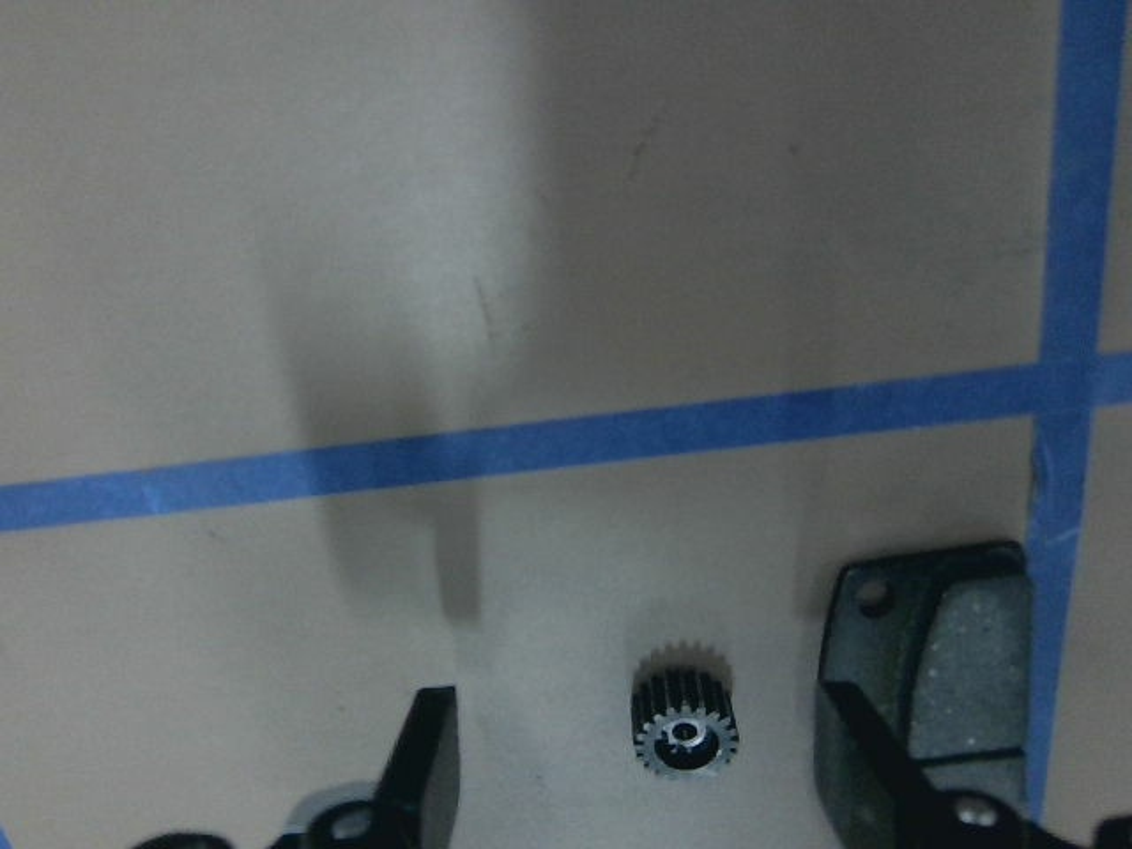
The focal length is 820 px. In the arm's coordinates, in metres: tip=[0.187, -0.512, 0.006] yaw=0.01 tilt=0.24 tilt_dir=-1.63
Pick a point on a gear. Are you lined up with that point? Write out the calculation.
Gear: pixel (685, 734)
Spot straight below the gripper: (630, 676)
Gap right in the image ≈ 0.011 m
Gap up in the image ≈ -0.011 m
Image right, in the arm's axes = (cos(yaw), sin(yaw)) = (cos(0.01), sin(0.01)) = (1.000, 0.010)
Image up, in the arm's axes = (-sin(yaw), cos(yaw)) = (-0.010, 1.000)
Move = gap right × image right + gap up × image up = 0.011 × (1.000, 0.010) + (-0.011) × (-0.010, 1.000) = (0.011, -0.011) m
Goal = tip + move = (0.187, -0.512) + (0.011, -0.011) = (0.198, -0.523) m
Length of the move = √(0.011² + (-0.011)²) = 0.016 m
Lined up (within 0.02 m)? 0.016 < 0.02, so yes
